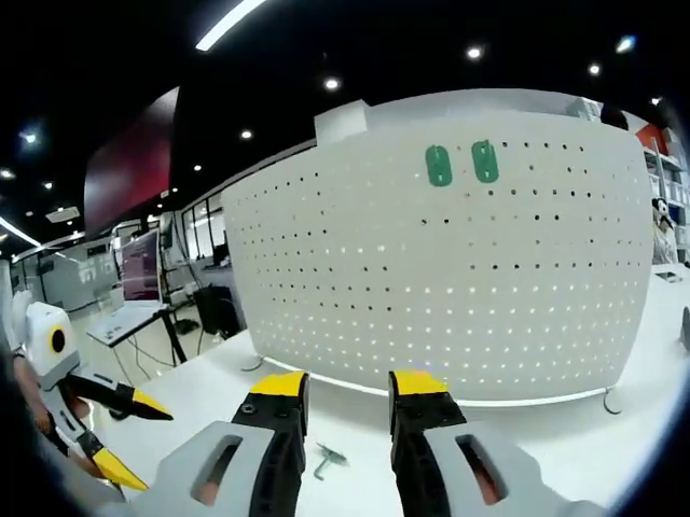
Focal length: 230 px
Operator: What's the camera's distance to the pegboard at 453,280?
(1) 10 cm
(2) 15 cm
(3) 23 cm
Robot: 3
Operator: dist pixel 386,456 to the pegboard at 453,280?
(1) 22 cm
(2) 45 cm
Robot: 1
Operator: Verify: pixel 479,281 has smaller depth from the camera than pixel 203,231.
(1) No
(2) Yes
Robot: 2
